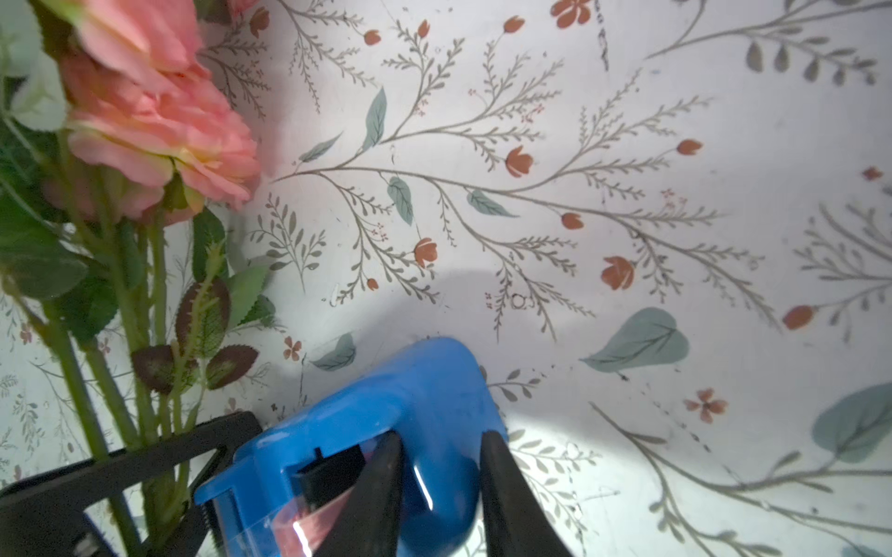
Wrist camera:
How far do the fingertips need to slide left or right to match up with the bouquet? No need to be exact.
Left by 11 centimeters.
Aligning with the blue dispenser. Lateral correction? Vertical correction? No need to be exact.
Left by 1 centimeter, up by 1 centimeter.
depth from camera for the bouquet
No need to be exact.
11 centimeters.
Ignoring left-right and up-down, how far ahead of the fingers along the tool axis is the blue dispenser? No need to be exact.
1 centimeter.
